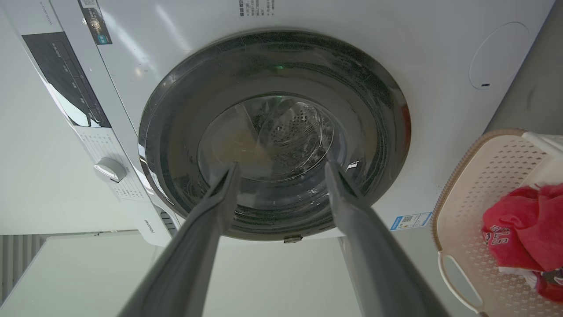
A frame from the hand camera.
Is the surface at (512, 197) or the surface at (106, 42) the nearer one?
The surface at (106, 42).
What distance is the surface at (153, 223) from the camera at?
About 22.1 inches.
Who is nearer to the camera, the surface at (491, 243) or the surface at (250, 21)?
The surface at (250, 21).
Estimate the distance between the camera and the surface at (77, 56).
About 13.3 inches.
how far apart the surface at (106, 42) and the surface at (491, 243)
About 29.8 inches.
